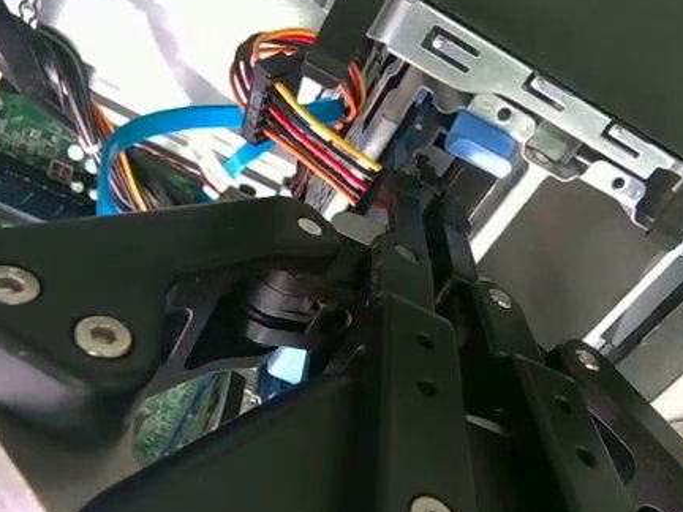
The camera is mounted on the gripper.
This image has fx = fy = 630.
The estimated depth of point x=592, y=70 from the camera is 0.127 meters.
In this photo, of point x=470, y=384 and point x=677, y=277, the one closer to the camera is point x=470, y=384.
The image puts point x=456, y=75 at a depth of 0.135 meters.
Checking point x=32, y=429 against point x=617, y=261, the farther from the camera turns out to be point x=617, y=261.
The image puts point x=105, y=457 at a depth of 0.071 meters.
